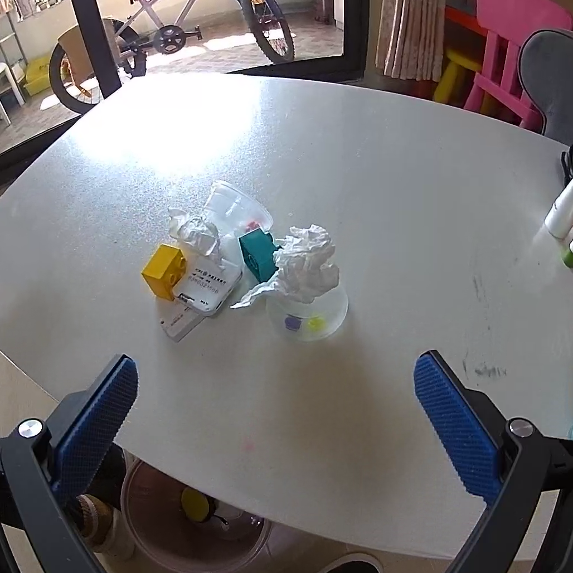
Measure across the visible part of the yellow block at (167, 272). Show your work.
True size ≈ 3.0 cm
Opposite edges: (146, 263), (181, 278)
Size in pixels = sqrt((181 - 146)^2 + (278 - 263)^2) = 38 px
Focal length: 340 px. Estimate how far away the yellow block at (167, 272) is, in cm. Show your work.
Distance = focal length * true size / size in pixels = 340 * 3.0 / 38 = 26.8 cm
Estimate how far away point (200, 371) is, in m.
0.233
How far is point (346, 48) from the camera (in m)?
1.324
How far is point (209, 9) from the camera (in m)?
2.124
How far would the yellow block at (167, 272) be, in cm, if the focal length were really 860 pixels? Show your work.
Distance = focal length * true size / size in pixels = 860 * 3.0 / 38 = 67.9 cm
